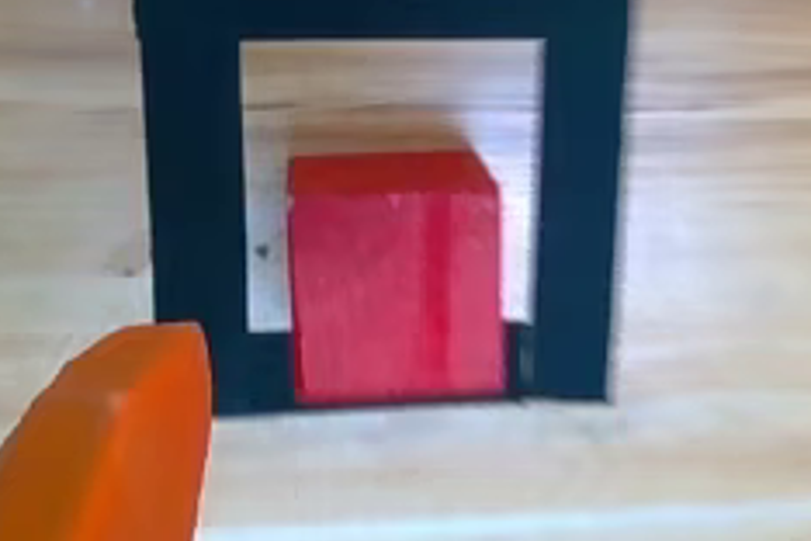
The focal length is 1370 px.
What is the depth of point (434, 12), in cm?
28.3
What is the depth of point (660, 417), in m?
0.318
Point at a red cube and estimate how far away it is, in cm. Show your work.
Location: (389, 234)
Endpoints: (390, 153), (401, 399)
Apparent span = √((401 − 390)² + (399 − 153)²) = 246 px
Actual span ≈ 4.9 cm
Depth = focal length × actual span / apparent span = 1370 × 4.9 / 246 = 27.3 cm
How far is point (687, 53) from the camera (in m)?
0.294
